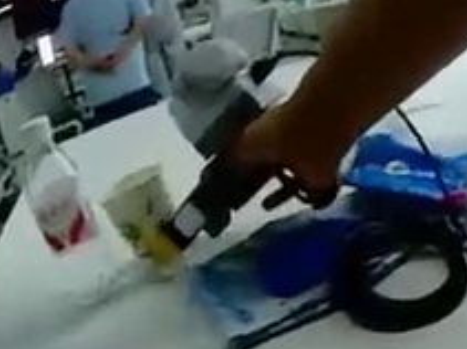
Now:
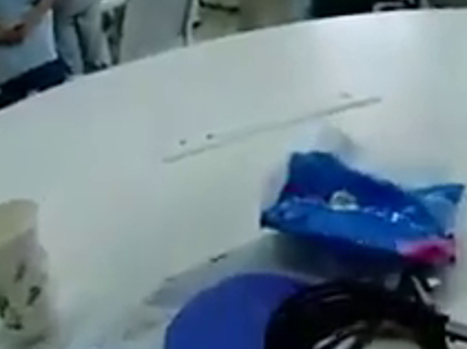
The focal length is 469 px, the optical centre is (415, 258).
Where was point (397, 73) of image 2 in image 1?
[456, 83]
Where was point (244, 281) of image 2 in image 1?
[324, 223]
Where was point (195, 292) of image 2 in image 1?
[287, 230]
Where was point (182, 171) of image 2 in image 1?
hidden
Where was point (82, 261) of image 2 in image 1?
hidden
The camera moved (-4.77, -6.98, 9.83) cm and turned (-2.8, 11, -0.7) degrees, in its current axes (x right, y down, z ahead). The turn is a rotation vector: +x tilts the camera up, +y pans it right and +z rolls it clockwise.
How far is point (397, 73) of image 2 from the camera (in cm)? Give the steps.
Same point in image 1: (456, 83)
Lens distortion: too large to triangulate
Estimated depth: about 70.9 cm
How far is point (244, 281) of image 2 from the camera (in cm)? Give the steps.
Same point in image 1: (324, 223)
Lens distortion: too large to triangulate
Estimated depth: about 29.4 cm
